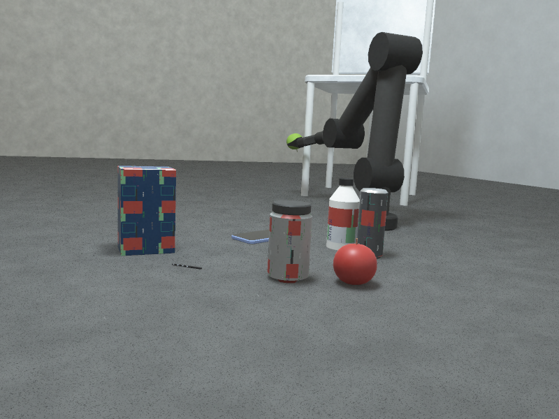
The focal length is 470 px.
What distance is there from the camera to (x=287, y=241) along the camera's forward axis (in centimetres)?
72.7

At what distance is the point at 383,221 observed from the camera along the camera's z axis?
913 millimetres

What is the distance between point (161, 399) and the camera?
40.5 cm

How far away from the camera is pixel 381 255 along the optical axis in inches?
36.39

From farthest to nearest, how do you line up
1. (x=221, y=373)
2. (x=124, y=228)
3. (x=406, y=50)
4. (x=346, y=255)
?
(x=406, y=50) → (x=124, y=228) → (x=346, y=255) → (x=221, y=373)

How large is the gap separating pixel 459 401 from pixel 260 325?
0.240m

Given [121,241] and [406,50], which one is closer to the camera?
[121,241]

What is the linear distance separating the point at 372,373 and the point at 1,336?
396mm

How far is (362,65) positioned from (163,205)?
1.485 metres

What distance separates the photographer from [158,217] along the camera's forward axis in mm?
866

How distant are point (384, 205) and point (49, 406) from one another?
26.42 inches

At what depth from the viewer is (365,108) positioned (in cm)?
130.9

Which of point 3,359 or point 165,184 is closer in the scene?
point 3,359

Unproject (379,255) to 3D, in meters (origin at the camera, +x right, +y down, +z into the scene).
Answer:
(0.194, 0.091, 0.919)

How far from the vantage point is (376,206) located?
89.9 centimetres

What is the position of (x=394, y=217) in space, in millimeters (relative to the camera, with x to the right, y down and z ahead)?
(298, 21, 1223)

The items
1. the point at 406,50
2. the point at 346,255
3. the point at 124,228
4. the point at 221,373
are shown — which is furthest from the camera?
the point at 406,50

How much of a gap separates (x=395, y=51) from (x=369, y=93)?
0.159 metres

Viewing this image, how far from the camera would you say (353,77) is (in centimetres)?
171.0

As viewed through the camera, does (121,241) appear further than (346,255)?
Yes

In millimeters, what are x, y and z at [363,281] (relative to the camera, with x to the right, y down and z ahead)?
(129, 112, 731)

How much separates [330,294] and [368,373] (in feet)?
0.773

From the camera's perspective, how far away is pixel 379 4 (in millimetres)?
2024
